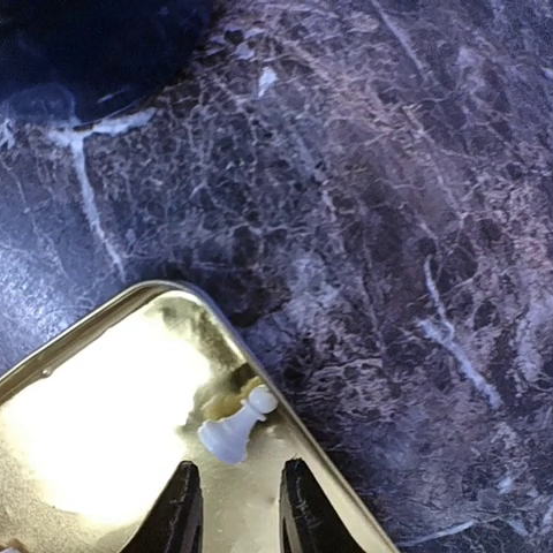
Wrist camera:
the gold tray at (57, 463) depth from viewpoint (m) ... 0.121
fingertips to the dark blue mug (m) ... 0.104
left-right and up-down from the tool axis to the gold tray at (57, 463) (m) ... 0.066 to the left and 0.026 down
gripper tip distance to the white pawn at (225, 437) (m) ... 0.015
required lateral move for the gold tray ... left
